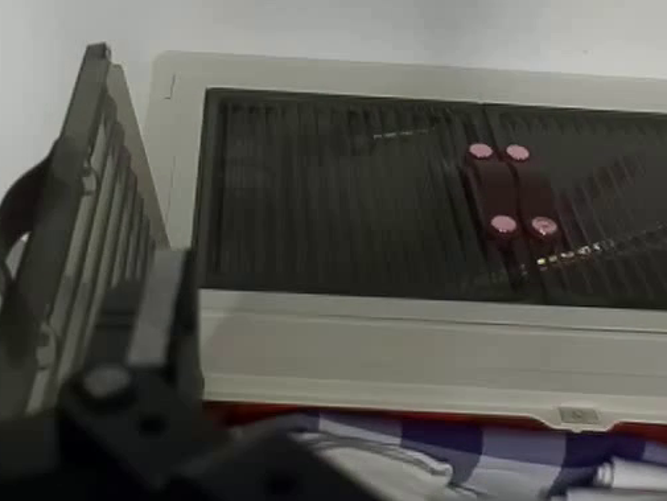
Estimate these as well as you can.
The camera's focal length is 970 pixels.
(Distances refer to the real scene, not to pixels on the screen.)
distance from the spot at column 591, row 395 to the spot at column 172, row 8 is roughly 0.388 metres
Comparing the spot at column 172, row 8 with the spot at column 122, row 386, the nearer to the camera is the spot at column 122, row 386.
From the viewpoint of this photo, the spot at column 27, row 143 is 0.748 metres away.
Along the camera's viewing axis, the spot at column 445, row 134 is 0.660 metres out.
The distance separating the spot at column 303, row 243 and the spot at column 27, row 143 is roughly 0.299 metres.
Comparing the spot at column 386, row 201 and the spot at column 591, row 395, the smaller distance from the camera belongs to the spot at column 591, row 395.
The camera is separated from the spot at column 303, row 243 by 0.567 metres.
